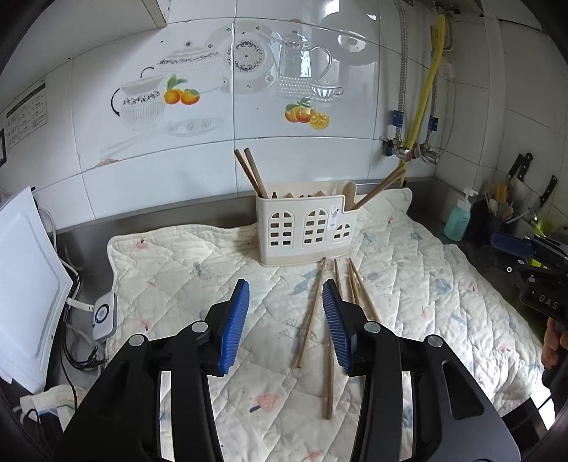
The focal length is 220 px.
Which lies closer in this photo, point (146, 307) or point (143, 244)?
point (146, 307)

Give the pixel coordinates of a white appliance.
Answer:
[25, 284]

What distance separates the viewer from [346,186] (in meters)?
0.426

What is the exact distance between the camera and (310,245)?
16.03 inches

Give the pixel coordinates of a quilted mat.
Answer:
[426, 291]

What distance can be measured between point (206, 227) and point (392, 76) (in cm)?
55.9

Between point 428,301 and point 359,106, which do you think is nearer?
point 428,301

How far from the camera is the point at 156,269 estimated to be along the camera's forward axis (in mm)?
382

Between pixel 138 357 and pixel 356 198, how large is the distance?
51.4 cm

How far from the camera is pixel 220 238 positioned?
42.1 centimetres

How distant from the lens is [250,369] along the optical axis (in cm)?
24.0

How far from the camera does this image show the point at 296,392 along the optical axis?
0.706ft

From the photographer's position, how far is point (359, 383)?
0.221 metres

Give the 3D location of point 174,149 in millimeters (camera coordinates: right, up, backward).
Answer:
(-203, 146, -345)

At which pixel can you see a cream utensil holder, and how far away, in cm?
(306, 227), 38.2 cm

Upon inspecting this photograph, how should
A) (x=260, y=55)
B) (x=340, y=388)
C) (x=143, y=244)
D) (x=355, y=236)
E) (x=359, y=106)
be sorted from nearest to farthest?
(x=340, y=388) → (x=260, y=55) → (x=143, y=244) → (x=359, y=106) → (x=355, y=236)

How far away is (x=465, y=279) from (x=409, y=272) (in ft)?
0.517

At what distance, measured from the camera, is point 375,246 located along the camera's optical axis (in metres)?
0.475

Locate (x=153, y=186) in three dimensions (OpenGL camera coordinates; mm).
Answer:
(-255, 84, -364)
